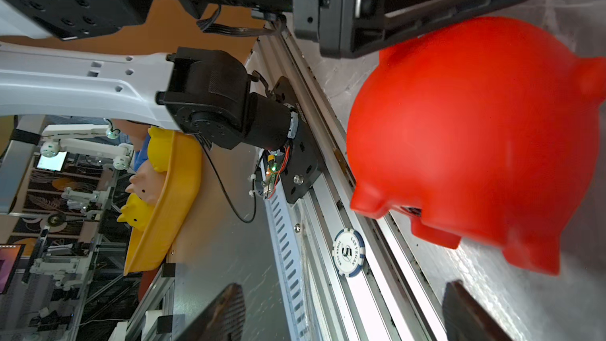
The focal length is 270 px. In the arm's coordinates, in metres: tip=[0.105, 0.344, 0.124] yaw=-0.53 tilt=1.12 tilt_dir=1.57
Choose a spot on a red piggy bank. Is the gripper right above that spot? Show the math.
Red piggy bank: pixel (472, 136)
Spot straight below the gripper: (475, 289)
Gap right in the image ≈ 0.046 m
Gap up in the image ≈ 0.050 m
Image right, in the arm's axes = (cos(yaw), sin(yaw)) = (cos(-0.53), sin(-0.53)) = (0.863, -0.506)
Image up, in the arm's axes = (-sin(yaw), cos(yaw)) = (0.506, 0.863)
Move = gap right × image right + gap up × image up = 0.046 × (0.863, -0.506) + 0.050 × (0.506, 0.863) = (0.065, 0.020) m
New position = tip + move = (0.105, 0.344) + (0.065, 0.020) = (0.170, 0.364) m
Distance to move = √(0.065² + 0.020²) = 0.068 m
Lined up (within 0.02 m)? 0.068 ≥ 0.02, so no
